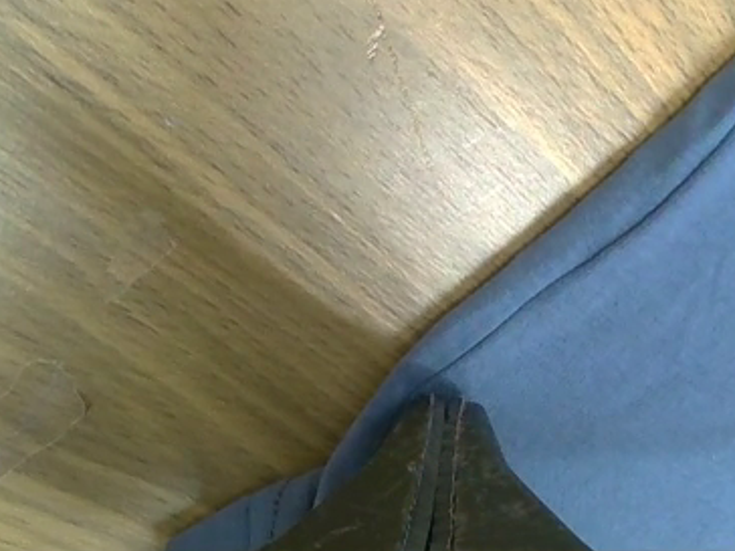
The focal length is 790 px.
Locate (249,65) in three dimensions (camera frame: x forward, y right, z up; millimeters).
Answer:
(123, -17, 31)

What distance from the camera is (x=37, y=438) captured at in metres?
0.134

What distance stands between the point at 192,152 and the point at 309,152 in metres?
0.018

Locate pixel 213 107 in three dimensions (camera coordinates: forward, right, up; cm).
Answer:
(12.4, -2.2, 2.5)

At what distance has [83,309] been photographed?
0.424 ft

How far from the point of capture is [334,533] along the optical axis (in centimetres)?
8.4

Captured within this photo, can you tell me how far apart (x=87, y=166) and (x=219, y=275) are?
2.5cm

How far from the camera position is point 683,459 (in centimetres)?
17.1

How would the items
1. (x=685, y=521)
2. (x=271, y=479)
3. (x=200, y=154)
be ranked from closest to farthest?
(x=200, y=154) → (x=271, y=479) → (x=685, y=521)

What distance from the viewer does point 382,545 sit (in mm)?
79

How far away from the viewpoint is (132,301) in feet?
0.428

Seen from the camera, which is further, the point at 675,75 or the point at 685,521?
the point at 685,521

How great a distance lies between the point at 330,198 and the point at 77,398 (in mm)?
52

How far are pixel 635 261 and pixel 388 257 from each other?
0.049 meters

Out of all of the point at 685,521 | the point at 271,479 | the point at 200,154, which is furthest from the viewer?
the point at 685,521

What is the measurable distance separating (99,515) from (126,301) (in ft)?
0.131

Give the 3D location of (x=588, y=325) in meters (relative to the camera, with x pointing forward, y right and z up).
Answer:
(0.151, 0.043, -0.010)

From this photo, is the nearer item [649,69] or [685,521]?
[649,69]

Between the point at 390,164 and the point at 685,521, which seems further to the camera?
the point at 685,521

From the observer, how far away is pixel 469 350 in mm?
146

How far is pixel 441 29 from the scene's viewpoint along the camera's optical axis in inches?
5.02

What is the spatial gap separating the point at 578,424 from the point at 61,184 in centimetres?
10.4

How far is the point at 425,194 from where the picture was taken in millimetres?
136
